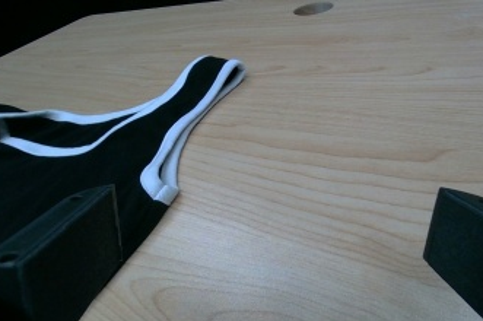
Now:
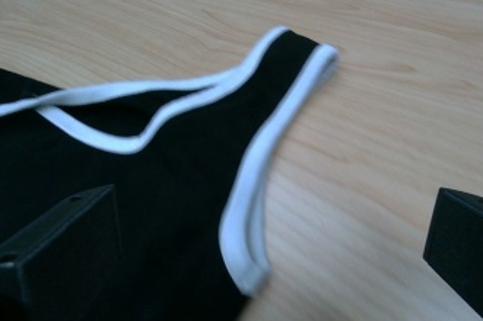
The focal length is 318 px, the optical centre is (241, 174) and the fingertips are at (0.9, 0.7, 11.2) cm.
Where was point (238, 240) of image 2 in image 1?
[154, 175]
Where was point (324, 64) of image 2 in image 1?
[230, 72]
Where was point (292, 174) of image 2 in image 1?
[201, 141]
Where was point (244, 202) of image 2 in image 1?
[161, 157]
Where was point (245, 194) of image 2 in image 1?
[163, 153]
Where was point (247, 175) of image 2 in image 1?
[166, 144]
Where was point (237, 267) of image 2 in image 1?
[154, 191]
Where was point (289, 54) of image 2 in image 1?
[207, 71]
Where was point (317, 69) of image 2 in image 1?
[225, 75]
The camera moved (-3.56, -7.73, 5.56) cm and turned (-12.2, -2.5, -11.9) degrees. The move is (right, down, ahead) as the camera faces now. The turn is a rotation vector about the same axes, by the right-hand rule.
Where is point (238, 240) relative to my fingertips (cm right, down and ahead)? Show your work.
In image 1: (154, 175)
Lens distortion: small
Corrected for the turn = (154, 175) rotated by (12.2, 2.5, 11.9) degrees = (175, 90)
Parallax in y = 90 - 240 = -150 px
Pixels from centre = 90 - 174 = -84 px
Depth = (focal length * move down - pixels from centre * move ahead) / parallax = (318 * (-7.73) - (-84) * 5.56) / (-150) = (-2458.14 - (-467.04)) / (-150) = -1991.1 / (-150) = 13.3 cm
Right of the camera = (x - centre x) * depth / focal length = (238 - 241) * 13.3 / 318 = -0.1 cm
Down from the camera = (y - centre y) * depth / focal length = (240 - 174) * 13.3 / 318 = 2.8 cm
From the fingertips = (right, down, depth) - fingertips = (-0.1, 2.8, 13.3) - (0.9, 0.7, 11.2) = (-1.0, 2.1, 2.1) cm
Would closing now pinch that exact spot? no
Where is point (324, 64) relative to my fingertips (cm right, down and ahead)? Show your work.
In image 1: (230, 72)
Lens distortion: small
Corrected for the turn = (230, 72) rotated by (12.2, 2.5, 11.9) degrees = (274, -8)
Parallax in y = -8 - 64 = -72 px
Pixels from centre = -8 - 174 = -182 px
Depth = (focal length * move down - pixels from centre * move ahead) / parallax = (318 * (-7.73) - (-182) * 5.56) / (-72) = (-2458.14 - (-1011.92)) / (-72) = -1446.22 / (-72) = 20.1 cm
Right of the camera = (x - centre x) * depth / focal length = (324 - 241) * 20.1 / 318 = 5.2 cm
Down from the camera = (y - centre y) * depth / focal length = (64 - 174) * 20.1 / 318 = -7.0 cm
From the fingertips = (right, down, depth) - fingertips = (5.2, -7.0, 20.1) - (0.9, 0.7, 11.2) = (4.3, -7.7, 8.9) cm
Would closing now pinch that exact spot? no
